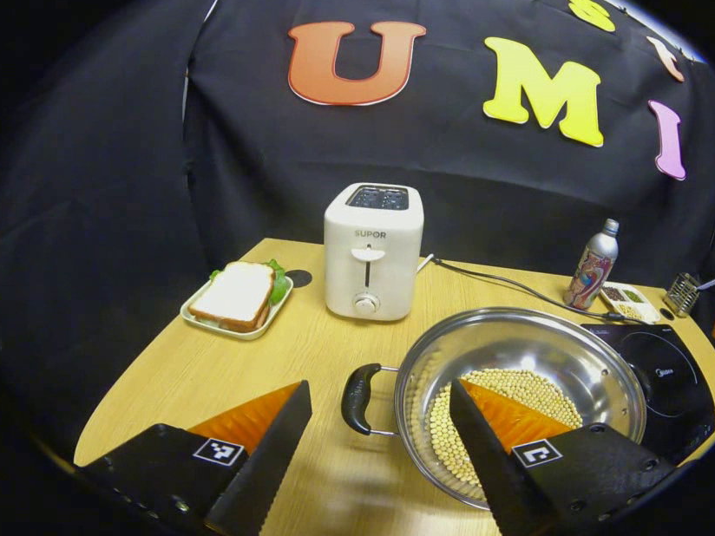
Query: What distance separates point (521,460) from the camera in inches? Just the number.
Result: 2.3
Query: Assess if point (229,442) is at a larger distance from the camera than point (367,231). Answer yes or no.
Result: no
Query: Depth reading at the white toaster seen at (373,252) in inches? Just the number.
Result: 11.6
Query: What is the distance between the camera and the table seen at (320,361) in inches? Just the number.
Result: 11.6
